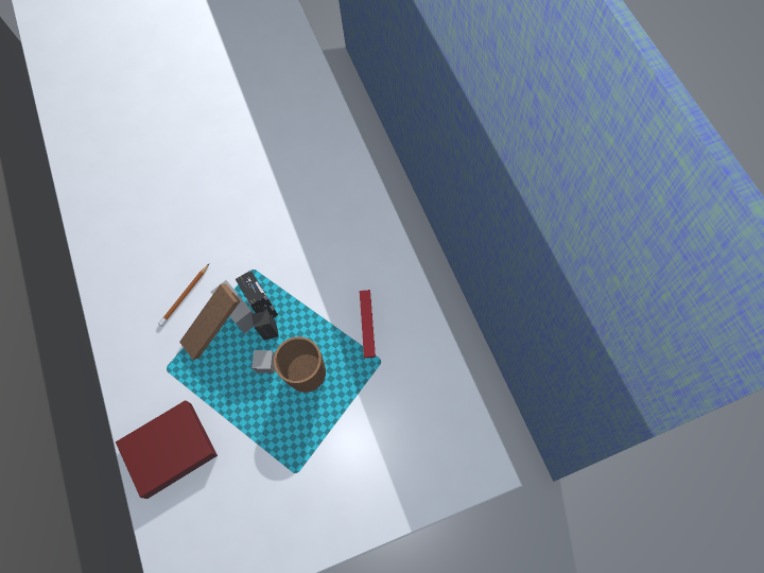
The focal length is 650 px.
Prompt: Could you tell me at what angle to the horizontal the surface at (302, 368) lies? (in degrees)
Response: 0

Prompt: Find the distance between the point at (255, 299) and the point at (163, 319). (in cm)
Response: 21

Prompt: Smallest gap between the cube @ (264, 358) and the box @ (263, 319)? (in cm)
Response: 3

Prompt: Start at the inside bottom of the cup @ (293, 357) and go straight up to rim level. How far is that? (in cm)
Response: 8

